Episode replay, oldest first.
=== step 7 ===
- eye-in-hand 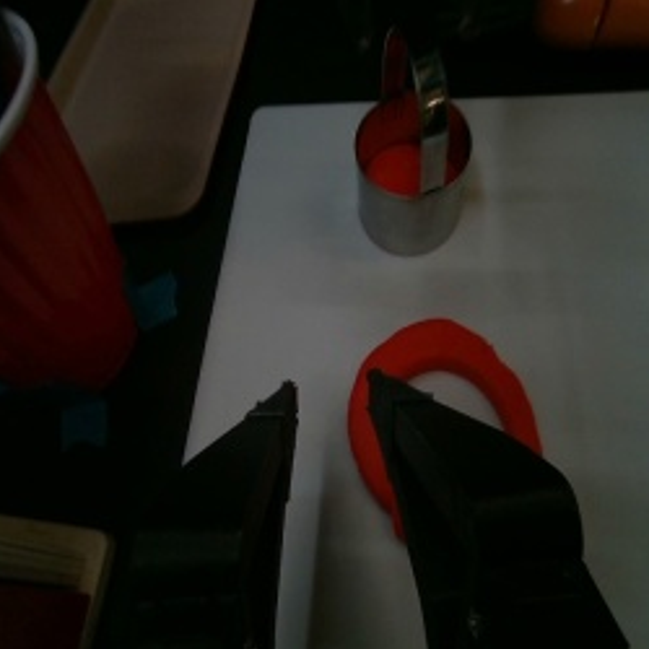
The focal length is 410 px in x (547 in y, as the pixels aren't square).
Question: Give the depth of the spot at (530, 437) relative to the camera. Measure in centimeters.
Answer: The camera is separated from the spot at (530, 437) by 17.2 centimetres.

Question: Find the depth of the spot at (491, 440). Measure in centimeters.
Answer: The distance between the lens and the spot at (491, 440) is 9.0 centimetres.

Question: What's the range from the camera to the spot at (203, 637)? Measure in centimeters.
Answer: From the lens, the spot at (203, 637) is about 6.6 centimetres away.

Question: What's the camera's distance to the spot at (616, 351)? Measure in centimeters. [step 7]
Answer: Along the camera's viewing axis, the spot at (616, 351) is 19.1 centimetres out.

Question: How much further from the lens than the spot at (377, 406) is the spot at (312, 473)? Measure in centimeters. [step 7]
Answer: The front-to-back separation from the spot at (377, 406) back to the spot at (312, 473) is 5.3 centimetres.

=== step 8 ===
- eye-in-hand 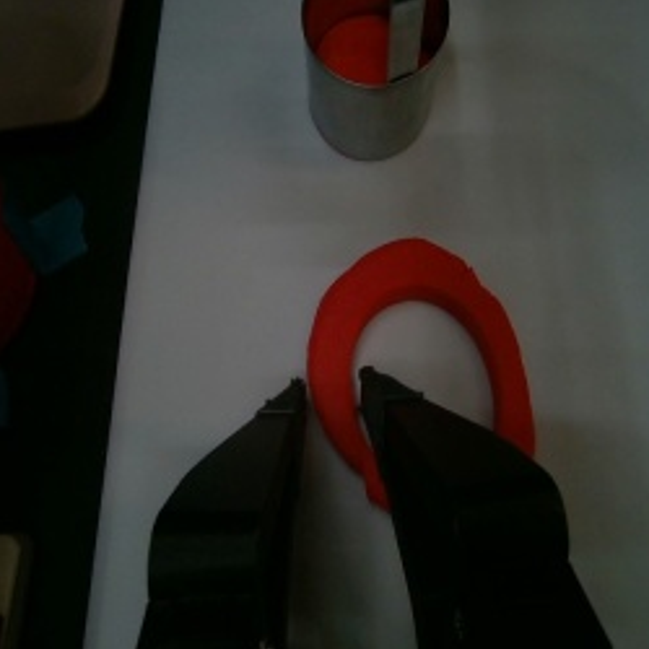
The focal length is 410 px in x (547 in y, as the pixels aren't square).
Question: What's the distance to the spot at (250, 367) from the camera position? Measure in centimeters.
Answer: The scene depth at the spot at (250, 367) is 15.2 centimetres.

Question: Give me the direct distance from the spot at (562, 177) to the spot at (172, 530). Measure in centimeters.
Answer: Between the spot at (562, 177) and the spot at (172, 530), the distance is 17.4 centimetres.

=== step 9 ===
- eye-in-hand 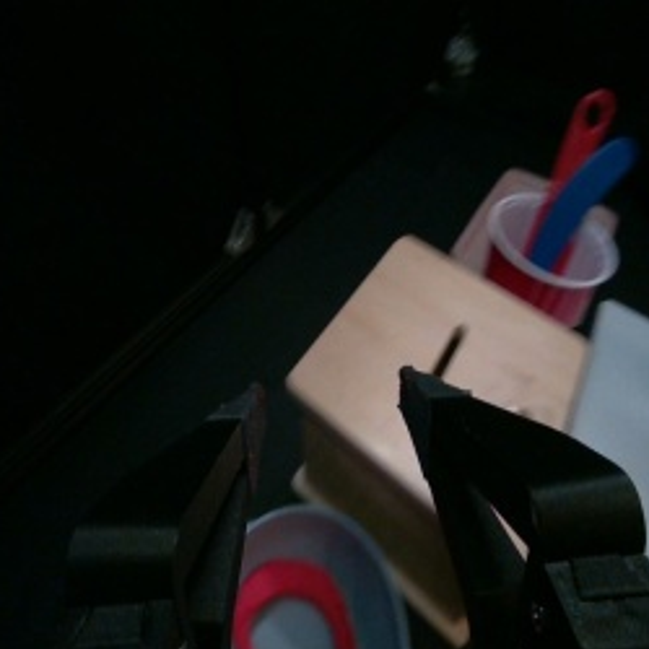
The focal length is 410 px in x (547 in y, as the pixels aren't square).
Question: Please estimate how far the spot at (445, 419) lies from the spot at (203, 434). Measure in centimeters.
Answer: The 3D distance between the spot at (445, 419) and the spot at (203, 434) comes to 6.4 centimetres.

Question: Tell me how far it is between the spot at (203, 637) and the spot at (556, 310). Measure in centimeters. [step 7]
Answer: The spot at (556, 310) lies at a distance from the spot at (203, 637) of about 20.0 centimetres.

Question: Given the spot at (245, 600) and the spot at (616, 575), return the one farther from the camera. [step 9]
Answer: Depth comparison of the spot at (245, 600) and the spot at (616, 575): the farther is the spot at (245, 600).

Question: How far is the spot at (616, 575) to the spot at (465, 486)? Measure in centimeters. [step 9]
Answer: The distance separating the spot at (616, 575) and the spot at (465, 486) is roughly 4.6 centimetres.

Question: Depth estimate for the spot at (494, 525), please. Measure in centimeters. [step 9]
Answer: The estimated depth of the spot at (494, 525) from the camera is 11.0 centimetres.

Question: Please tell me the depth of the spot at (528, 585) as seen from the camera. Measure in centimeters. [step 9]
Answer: The distance from the camera to the spot at (528, 585) is 7.7 centimetres.

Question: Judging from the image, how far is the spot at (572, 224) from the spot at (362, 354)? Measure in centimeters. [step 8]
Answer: The distance of the spot at (572, 224) from the spot at (362, 354) is about 9.5 centimetres.

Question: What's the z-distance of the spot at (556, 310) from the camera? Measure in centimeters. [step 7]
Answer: Looking through the camera, the spot at (556, 310) is about 20.4 centimetres away.

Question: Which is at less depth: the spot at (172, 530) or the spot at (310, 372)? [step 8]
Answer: Comparing the spot at (172, 530) and the spot at (310, 372), the smaller distance from the camera belongs to the spot at (172, 530).

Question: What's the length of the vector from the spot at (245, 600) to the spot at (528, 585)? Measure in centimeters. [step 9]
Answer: In the real scene, the spot at (245, 600) and the spot at (528, 585) are separated by 29.0 centimetres, point to point.

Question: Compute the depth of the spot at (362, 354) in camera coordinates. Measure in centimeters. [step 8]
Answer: The distance from the camera to the spot at (362, 354) is 15.1 centimetres.

